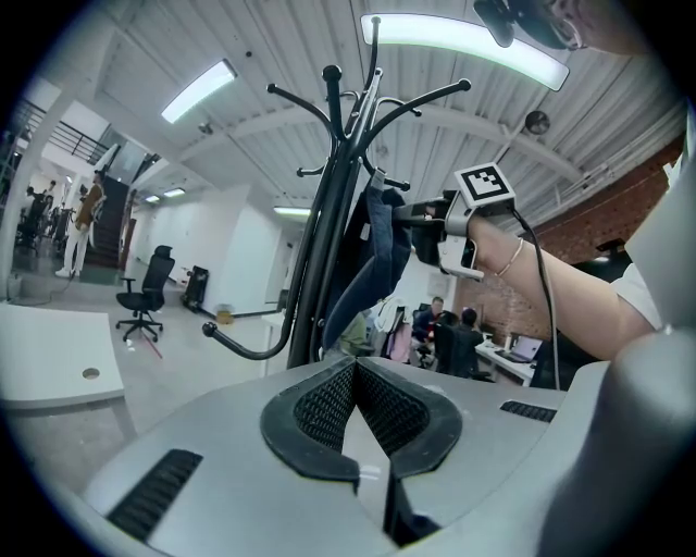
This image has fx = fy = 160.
1. How far is it from point <228, 198> over to point <236, 275>? I need it in feet.
6
2. which one closer to camera, point <450, 294> or point <298, 198>?
point <298, 198>
3. Depth to point <236, 275>, please. I need it in feet.
10
4. How far is point <260, 339> from where the picture was taken? I need it in feet.
8
5. how far away is point <228, 198> from the camera in this shot
I need it in feet.
10
6. Checking: how far is point <288, 246> from my camera right now? I need it in feet.
15
7. So how far is point <288, 246> from point <448, 239>? I need it in feet.
16
